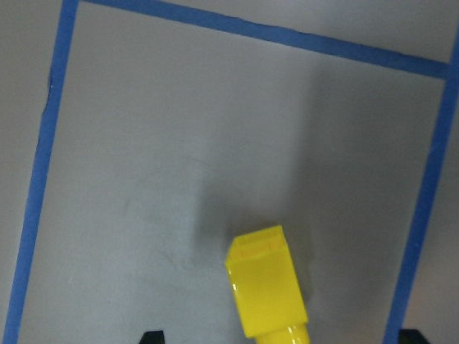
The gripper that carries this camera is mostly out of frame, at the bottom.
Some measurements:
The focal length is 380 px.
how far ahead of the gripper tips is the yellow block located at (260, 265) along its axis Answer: 25 mm
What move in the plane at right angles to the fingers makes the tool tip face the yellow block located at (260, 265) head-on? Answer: 10 mm left; 22 mm up
